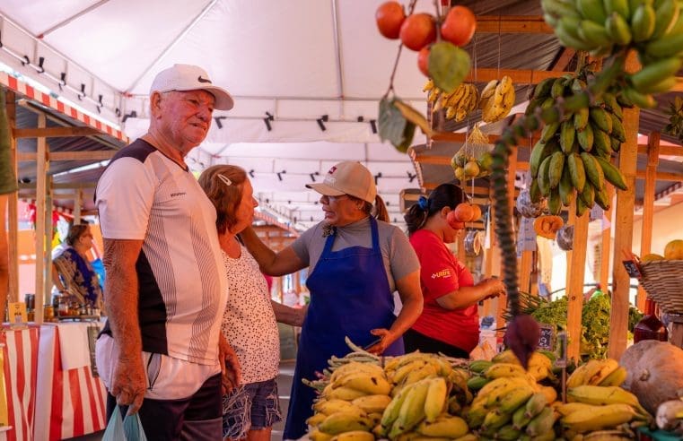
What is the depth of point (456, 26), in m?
1.439
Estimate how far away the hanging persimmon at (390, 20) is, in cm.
149.4
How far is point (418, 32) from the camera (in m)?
1.455
